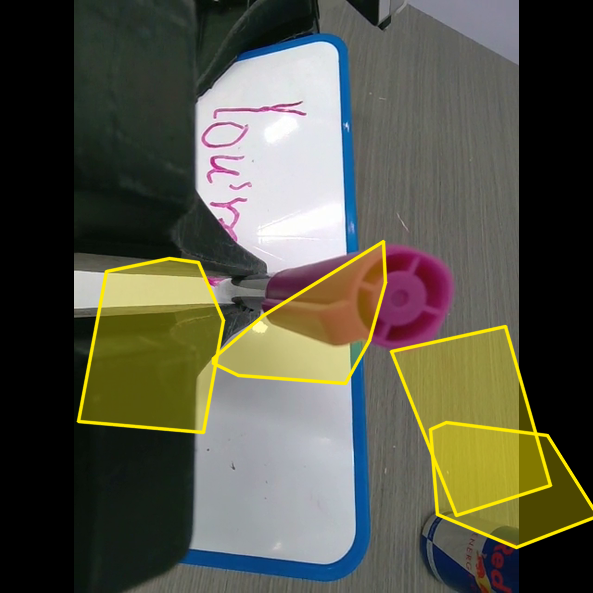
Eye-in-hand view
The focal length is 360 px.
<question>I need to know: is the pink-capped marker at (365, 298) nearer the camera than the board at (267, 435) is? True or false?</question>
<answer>true</answer>
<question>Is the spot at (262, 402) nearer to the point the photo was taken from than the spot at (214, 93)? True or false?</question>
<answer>true</answer>
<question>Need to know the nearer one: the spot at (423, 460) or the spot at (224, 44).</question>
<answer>the spot at (224, 44)</answer>
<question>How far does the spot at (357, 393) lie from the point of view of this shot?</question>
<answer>16.3 centimeters</answer>
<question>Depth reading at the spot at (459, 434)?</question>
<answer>33.7 centimeters</answer>
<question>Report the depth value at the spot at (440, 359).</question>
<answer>35.9 centimeters</answer>
